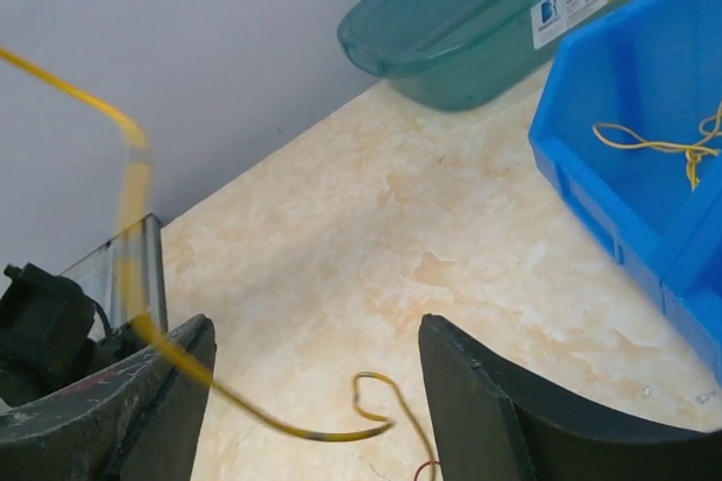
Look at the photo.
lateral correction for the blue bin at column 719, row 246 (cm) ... 17 to the right
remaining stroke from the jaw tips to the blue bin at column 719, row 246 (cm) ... 6
